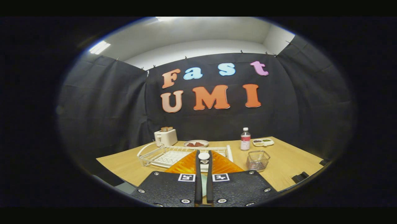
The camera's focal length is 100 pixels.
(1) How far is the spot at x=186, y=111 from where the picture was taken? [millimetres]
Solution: 1031mm
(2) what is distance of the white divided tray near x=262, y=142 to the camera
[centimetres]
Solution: 64.7cm
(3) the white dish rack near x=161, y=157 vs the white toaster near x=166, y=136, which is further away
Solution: the white toaster
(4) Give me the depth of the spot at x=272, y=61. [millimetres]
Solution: 770mm
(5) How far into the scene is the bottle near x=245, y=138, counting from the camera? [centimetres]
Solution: 56.3cm
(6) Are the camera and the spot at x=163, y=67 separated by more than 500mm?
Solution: yes
